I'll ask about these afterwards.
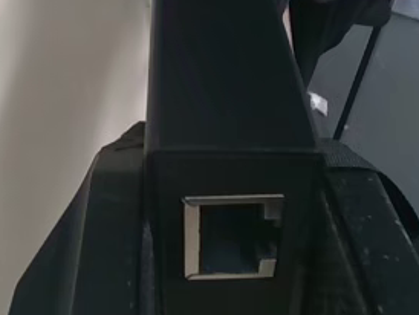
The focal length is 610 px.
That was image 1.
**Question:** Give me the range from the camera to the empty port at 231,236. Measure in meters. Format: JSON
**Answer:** {"estimate_m": 0.075}

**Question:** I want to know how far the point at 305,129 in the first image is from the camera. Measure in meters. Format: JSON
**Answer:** {"estimate_m": 0.073}

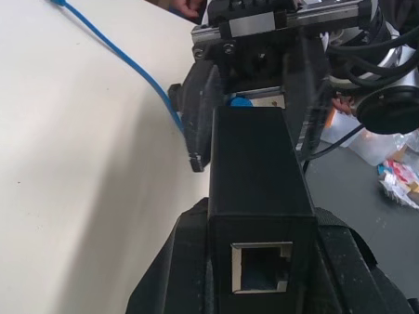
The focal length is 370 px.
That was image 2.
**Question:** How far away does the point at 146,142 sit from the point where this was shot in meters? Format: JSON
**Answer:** {"estimate_m": 0.269}

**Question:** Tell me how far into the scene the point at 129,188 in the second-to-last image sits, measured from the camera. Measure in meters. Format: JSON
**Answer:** {"estimate_m": 0.070}

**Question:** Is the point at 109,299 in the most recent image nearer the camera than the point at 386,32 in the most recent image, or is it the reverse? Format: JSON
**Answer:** {"estimate": "point at 109,299 in the most recent image"}

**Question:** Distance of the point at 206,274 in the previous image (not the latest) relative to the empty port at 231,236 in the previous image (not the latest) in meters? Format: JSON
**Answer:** {"estimate_m": 0.006}

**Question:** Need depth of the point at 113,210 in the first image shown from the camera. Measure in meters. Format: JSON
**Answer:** {"estimate_m": 0.067}

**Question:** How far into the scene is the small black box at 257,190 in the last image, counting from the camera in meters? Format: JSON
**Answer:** {"estimate_m": 0.073}

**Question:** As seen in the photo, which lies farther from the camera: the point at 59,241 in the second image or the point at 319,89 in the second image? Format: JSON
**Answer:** {"estimate": "point at 59,241 in the second image"}

